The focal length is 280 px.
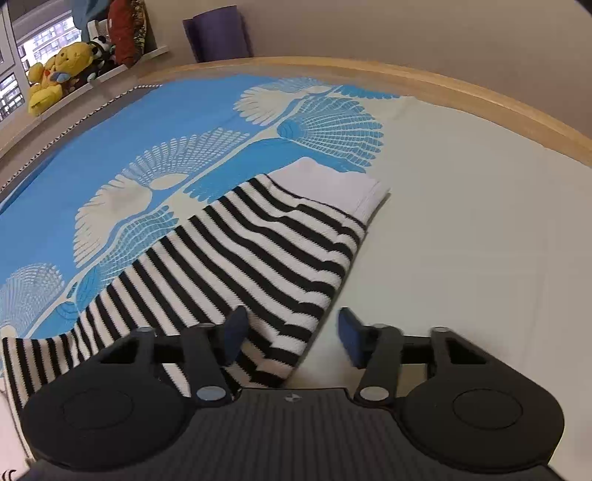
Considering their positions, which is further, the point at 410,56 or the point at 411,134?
the point at 410,56

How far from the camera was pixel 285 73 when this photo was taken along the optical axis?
487 millimetres

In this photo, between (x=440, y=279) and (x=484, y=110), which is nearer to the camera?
(x=440, y=279)

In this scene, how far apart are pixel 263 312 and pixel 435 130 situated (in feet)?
1.028

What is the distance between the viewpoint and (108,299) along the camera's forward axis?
7.33 inches

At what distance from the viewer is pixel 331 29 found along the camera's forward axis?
0.706 metres

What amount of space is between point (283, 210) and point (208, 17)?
1.028 metres

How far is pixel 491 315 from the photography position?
146mm

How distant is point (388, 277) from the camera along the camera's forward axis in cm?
18.1

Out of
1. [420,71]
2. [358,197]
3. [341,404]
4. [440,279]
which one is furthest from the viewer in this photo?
[420,71]

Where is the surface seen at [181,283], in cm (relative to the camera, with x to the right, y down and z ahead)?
(-8.4, 2.6, 19.5)

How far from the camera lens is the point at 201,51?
83.3cm

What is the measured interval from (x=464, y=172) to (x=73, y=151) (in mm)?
840

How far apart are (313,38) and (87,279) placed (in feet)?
3.225

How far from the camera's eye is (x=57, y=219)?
1.038 feet

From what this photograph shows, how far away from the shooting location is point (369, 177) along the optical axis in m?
0.242

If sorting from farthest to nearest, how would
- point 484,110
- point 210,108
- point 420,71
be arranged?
point 210,108 → point 420,71 → point 484,110

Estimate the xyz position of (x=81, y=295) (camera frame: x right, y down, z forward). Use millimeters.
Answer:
(-206, 45, 208)

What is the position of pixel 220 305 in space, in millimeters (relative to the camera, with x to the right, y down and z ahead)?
(-49, 38, 179)

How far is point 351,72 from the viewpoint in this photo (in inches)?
16.09

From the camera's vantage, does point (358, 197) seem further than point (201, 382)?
Yes

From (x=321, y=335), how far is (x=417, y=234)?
0.360 ft
